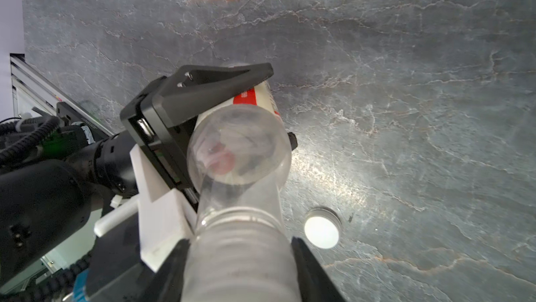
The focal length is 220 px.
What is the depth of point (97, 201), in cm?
18.4
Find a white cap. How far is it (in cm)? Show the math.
Pixel: (324, 225)
Endpoints: (317, 247), (327, 209)
Size in the image = √((327 − 317)² + (247 − 209)²) = 39 px
True size ≈ 4.5 cm
Distance = focal length × true size ÷ size in the image = 220 × 4.5 ÷ 39 = 25.4 cm
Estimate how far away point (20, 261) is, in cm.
12.6
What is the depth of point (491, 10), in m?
0.16
